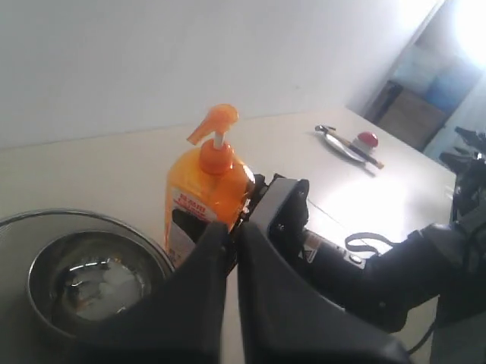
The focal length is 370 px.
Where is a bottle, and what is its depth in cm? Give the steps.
Pixel: (209, 183)
Edges: (171, 168), (242, 208)
Apparent size = sqrt((242 - 171)^2 + (208 - 168)^2) = 81 px
Actual size ≈ 9.4 cm
Depth = focal length * actual size / apparent size = 370 * 9.4 / 81 = 42.9 cm
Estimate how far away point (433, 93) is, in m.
2.387
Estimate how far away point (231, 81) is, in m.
0.953
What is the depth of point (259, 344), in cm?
6.3
